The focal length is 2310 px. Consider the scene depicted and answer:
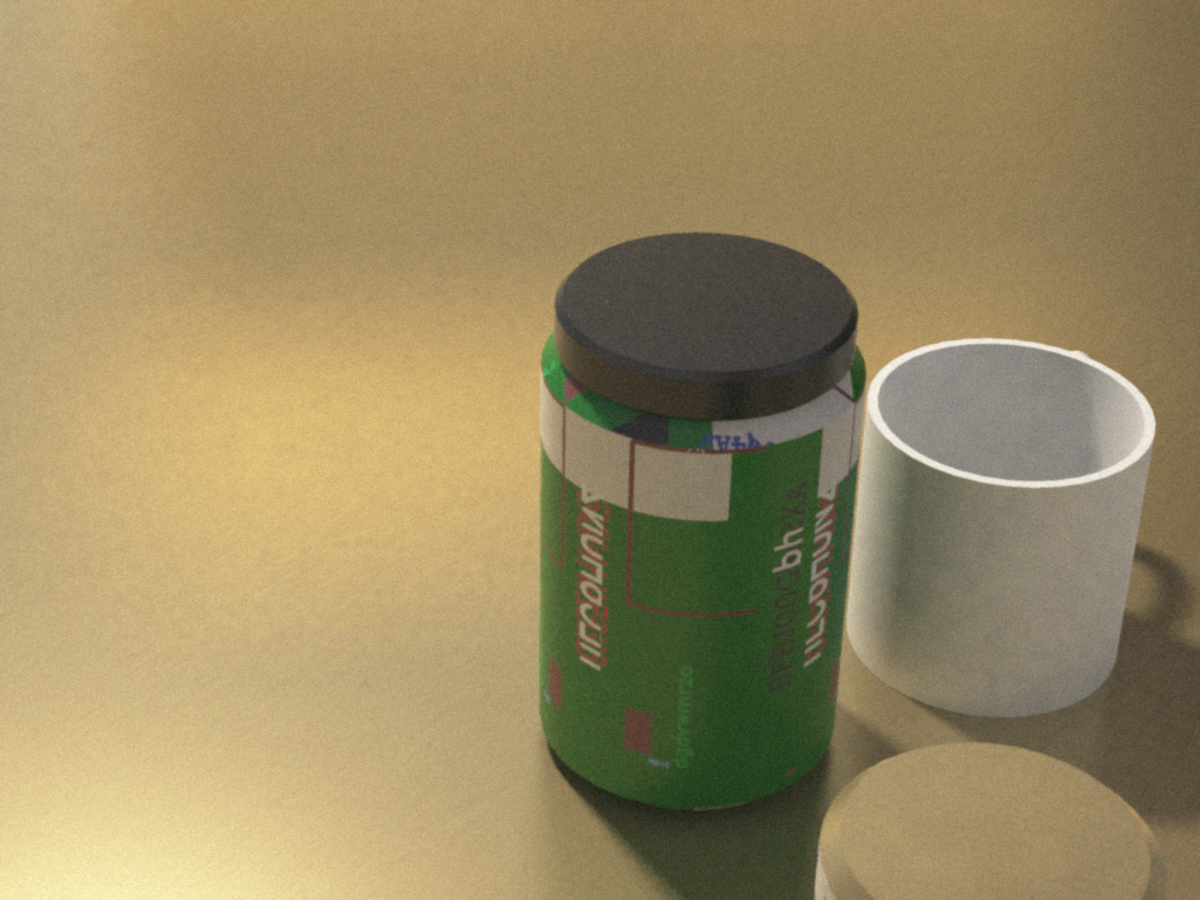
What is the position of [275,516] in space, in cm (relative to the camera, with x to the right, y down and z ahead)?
(-11.1, 2.3, 78.9)

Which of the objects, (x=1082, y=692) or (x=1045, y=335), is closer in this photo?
(x=1082, y=692)

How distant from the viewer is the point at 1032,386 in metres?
0.734

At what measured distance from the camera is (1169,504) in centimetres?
80.5

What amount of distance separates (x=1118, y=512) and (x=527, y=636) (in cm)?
18.9

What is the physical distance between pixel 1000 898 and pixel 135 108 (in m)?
0.710

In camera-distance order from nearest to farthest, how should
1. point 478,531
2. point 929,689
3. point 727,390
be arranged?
point 727,390, point 929,689, point 478,531

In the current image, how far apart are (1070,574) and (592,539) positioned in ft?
0.500

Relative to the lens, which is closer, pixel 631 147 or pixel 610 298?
pixel 610 298

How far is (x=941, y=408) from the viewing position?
0.739 metres

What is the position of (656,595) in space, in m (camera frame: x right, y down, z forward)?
(0.015, 0.039, 0.619)

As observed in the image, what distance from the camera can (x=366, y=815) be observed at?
0.661m

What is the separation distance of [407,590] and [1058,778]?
295 mm

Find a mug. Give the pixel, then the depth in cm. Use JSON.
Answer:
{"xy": [994, 551], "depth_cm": 67.2}

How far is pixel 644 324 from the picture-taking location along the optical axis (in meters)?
0.607

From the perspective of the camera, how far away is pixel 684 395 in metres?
0.589

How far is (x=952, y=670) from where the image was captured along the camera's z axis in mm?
698

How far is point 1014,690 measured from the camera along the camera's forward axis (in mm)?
699
